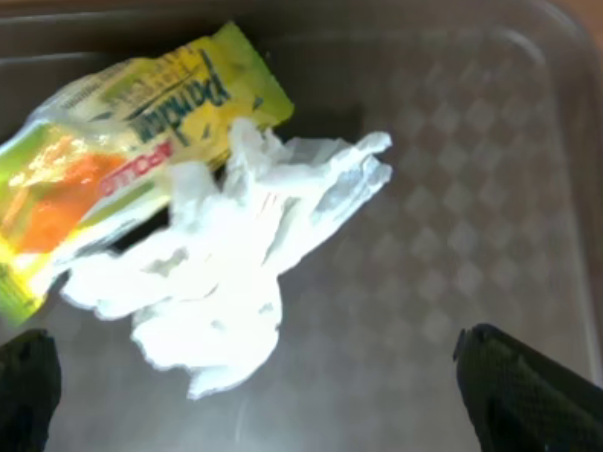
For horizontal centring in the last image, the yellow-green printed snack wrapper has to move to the right.
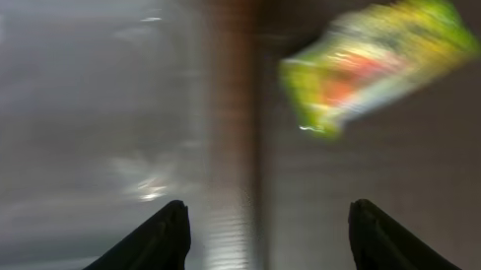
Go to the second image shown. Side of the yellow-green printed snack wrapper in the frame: right.
